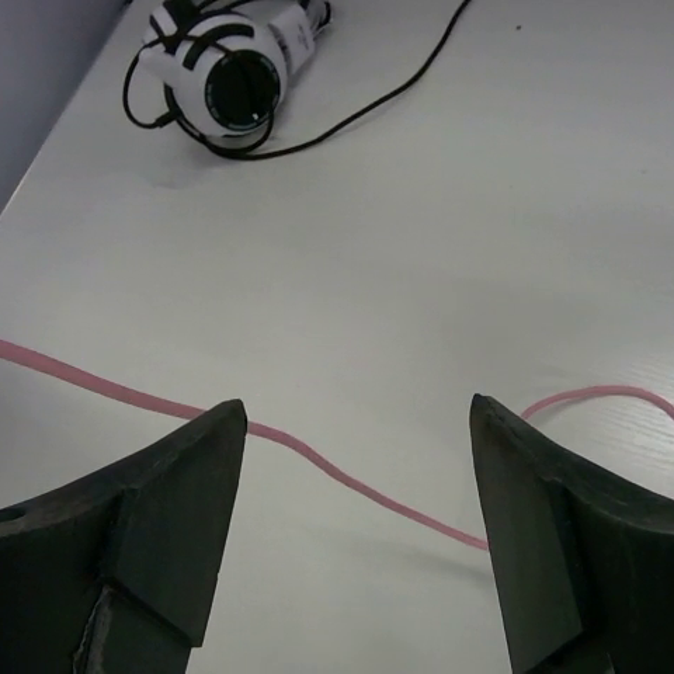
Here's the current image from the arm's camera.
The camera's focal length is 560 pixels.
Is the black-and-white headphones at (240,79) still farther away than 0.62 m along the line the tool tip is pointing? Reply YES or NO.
NO
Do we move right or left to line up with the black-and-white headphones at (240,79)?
left
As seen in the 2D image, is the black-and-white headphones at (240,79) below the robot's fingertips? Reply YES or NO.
NO
